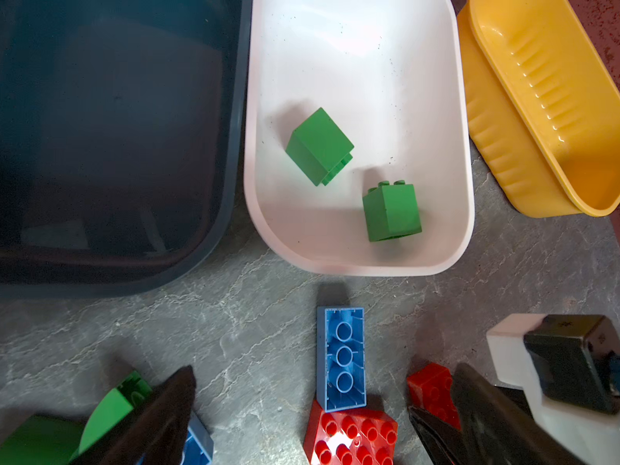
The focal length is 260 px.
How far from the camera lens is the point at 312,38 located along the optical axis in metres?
0.243

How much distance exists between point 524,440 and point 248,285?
0.170 meters

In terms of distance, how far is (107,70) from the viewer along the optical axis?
0.627 ft

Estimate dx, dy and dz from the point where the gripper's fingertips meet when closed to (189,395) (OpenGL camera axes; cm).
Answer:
(-4.6, -0.3, 0.0)

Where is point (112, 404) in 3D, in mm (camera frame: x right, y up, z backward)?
(-102, -84, -143)

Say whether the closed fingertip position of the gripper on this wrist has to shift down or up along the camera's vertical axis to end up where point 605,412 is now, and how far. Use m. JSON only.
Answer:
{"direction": "down", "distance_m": 0.027}

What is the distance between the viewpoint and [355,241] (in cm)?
22.5

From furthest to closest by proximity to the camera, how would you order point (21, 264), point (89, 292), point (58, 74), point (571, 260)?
point (571, 260) > point (58, 74) > point (21, 264) > point (89, 292)

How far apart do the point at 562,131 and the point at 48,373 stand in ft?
1.788

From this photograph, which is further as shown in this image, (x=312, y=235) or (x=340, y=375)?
(x=312, y=235)

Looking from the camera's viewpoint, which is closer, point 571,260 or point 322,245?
point 322,245

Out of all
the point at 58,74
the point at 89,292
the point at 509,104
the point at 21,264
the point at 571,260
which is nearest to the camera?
the point at 89,292

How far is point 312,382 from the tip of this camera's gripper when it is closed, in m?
0.122

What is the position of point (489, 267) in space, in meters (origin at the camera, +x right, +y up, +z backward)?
(0.192, -0.035, -0.268)

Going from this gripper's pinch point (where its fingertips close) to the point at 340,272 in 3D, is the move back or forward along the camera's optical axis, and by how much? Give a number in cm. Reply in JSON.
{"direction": "forward", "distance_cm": 5.7}

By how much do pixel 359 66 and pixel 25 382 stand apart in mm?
328

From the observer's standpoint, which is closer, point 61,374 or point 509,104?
point 61,374

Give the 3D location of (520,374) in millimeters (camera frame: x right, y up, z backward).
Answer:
(107, -67, -128)

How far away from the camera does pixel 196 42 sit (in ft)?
0.693

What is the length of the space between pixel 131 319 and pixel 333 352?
0.447ft

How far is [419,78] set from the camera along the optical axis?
0.241 metres

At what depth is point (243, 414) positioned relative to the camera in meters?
0.186

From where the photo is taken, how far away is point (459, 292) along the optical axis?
25.3cm

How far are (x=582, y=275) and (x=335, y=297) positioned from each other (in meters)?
0.332

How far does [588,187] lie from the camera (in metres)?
0.280

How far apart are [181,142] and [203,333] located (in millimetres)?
129

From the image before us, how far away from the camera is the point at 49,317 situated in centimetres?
16.6
